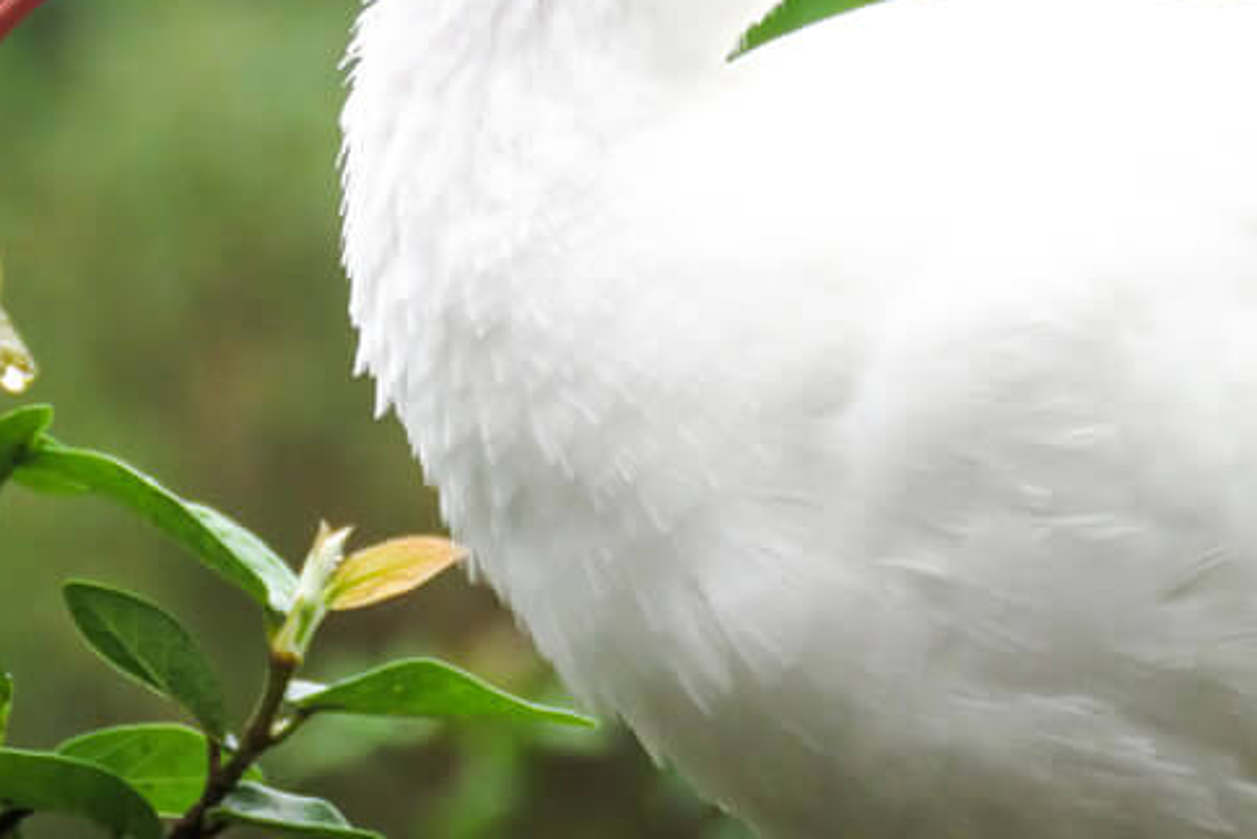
Prompt: real length of the green leaf near (427, 694), in cm?
Response: 4.3 cm

Prompt: depth from camera for the green leaf near (427, 694)
Report lengths in cm.
Response: 52.9 cm

